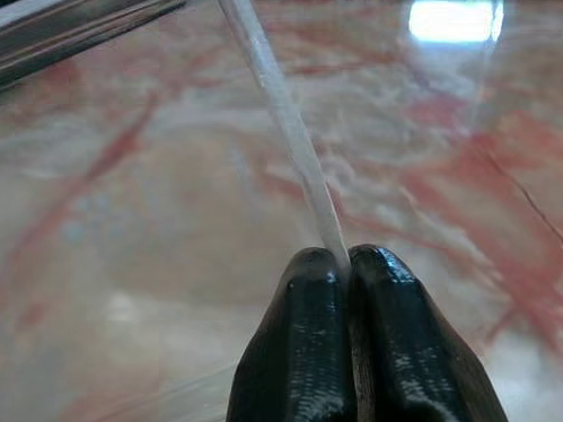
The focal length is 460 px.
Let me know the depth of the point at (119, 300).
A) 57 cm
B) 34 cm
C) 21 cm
C
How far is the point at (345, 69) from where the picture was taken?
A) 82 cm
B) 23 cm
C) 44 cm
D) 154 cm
C
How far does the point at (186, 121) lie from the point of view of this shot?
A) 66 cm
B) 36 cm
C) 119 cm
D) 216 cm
B
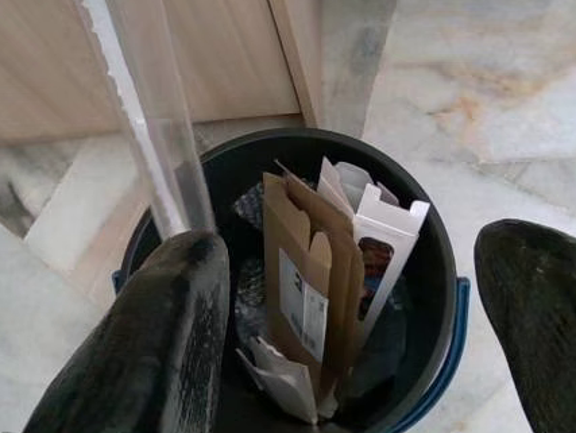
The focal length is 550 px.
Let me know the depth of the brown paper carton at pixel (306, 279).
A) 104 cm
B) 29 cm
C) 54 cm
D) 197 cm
C
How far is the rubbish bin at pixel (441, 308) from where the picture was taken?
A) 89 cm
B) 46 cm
B
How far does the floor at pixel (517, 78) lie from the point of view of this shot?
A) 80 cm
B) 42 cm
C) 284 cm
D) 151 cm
A
